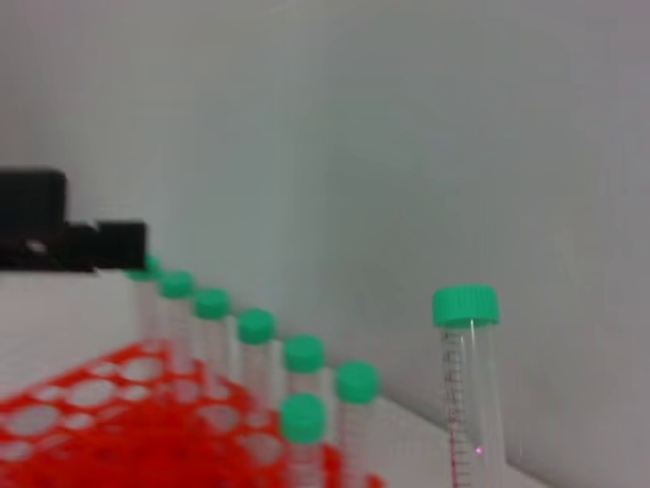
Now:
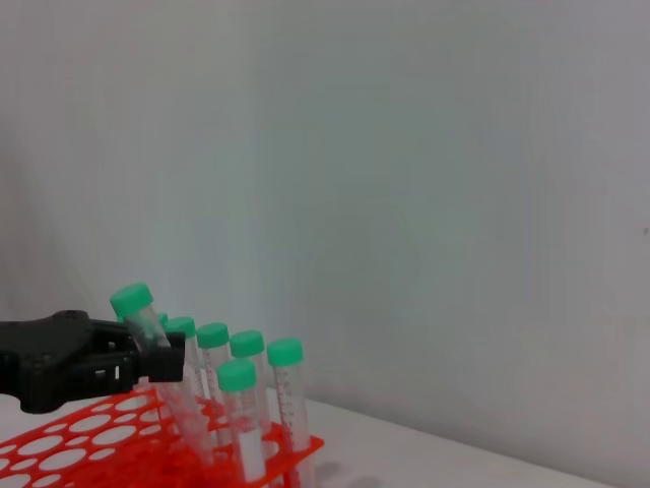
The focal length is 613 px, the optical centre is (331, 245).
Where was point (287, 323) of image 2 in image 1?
[318, 288]
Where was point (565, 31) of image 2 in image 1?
out of view
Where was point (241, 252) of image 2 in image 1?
[273, 198]
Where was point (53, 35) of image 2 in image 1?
out of view
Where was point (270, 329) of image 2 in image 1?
[296, 289]
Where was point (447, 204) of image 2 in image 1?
[557, 208]
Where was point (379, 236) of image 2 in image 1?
[456, 222]
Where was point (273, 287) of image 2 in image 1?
[308, 245]
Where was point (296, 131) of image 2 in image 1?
[371, 74]
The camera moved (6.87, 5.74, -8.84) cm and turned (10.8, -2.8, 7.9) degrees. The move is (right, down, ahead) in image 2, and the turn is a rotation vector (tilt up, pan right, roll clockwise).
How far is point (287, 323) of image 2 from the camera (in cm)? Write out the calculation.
Match in image 1: (318, 288)
Lens distortion: small
With the camera's turn undone = (318, 288) rotated by (-10.8, 2.8, -7.9) degrees = (362, 406)
Disparity in y = 406 - 323 = 83 px
Pixels from centre = 406 - 245 = 161 px
Depth = (focal length * move down - pixels from centre * move ahead) / disparity = (613 * 5.74 - 161 * (-8.84)) / 83 = (3518.62 - (-1423.24)) / 83 = 4941.86 / 83 = 59.5 cm
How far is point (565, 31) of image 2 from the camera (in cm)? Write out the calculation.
Match in image 1: out of view, so can't triangulate
Depth: about 37.3 cm
